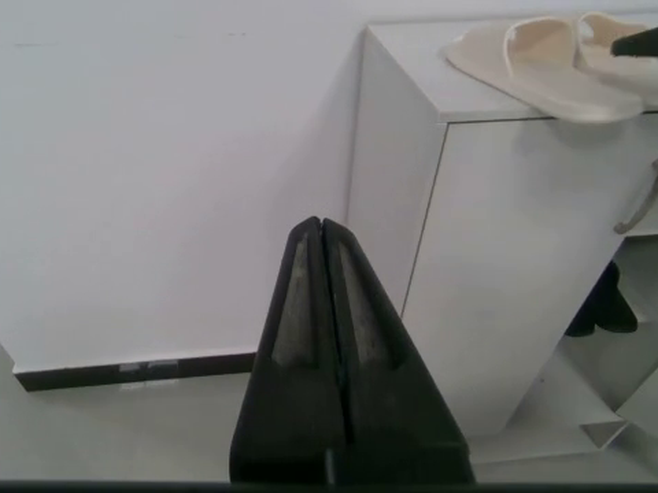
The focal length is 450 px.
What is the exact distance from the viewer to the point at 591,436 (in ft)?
3.242

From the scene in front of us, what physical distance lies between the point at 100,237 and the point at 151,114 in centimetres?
25.3

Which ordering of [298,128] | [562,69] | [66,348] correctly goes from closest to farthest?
[562,69], [298,128], [66,348]

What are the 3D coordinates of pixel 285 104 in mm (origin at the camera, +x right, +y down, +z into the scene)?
(-63, -205, 644)

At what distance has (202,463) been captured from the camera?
904 mm

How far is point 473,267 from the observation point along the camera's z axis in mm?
569

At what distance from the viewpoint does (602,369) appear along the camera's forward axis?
84.1 cm

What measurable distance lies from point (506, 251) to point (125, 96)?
53.7cm

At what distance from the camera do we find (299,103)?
2.122 ft

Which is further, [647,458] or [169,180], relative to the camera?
[647,458]

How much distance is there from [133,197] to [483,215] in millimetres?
523

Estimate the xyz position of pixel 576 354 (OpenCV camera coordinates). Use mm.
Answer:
(474, 208, 903)

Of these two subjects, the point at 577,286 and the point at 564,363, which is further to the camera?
the point at 564,363

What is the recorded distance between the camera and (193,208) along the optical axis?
0.733m

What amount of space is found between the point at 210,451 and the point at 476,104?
2.792 ft

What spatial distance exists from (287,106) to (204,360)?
0.633 meters

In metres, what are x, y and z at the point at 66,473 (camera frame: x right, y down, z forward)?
(-0.524, 0.454, 0.833)

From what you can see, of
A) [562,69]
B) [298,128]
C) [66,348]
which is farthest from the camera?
[66,348]

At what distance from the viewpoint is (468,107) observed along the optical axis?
0.409 meters

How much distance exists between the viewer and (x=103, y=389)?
0.996m

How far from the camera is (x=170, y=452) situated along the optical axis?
912mm

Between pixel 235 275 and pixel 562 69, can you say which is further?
pixel 235 275

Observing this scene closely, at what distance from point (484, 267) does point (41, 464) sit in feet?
3.108
